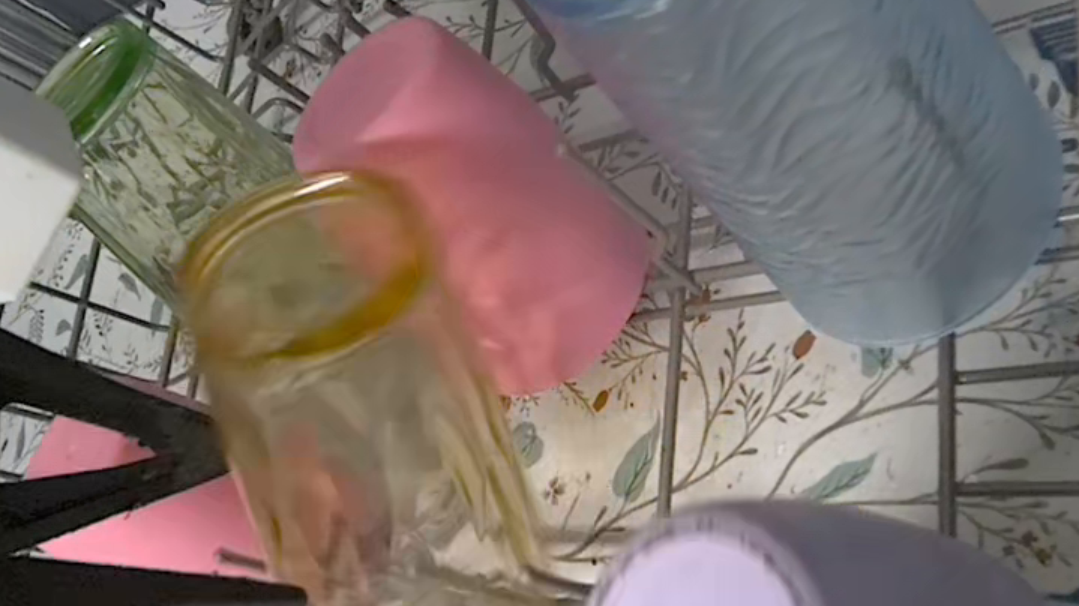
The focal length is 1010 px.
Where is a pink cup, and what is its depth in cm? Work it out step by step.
Pixel: (420, 114)
Edge pixels: (345, 56), (607, 347)
Size in pixels = √((607 - 345)² + (347 - 56)²) = 392 px
Actual size ≈ 11.9 cm
Depth = focal length × actual size / size in pixels = 1010 × 11.9 / 392 = 30.7 cm
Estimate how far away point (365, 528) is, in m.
0.250
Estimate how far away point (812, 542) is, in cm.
17.3
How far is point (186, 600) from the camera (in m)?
0.217
